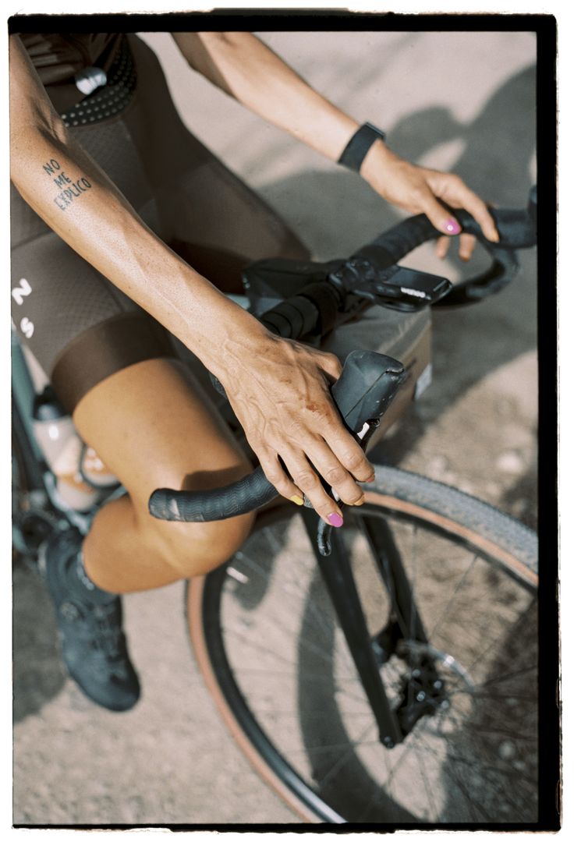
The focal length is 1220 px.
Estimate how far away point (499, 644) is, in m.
1.707
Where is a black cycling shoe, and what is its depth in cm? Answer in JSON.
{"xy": [90, 628], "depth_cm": 165.0}
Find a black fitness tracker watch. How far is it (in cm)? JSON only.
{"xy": [360, 146], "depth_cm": 138.7}
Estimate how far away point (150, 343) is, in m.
1.335
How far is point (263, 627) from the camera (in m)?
1.787
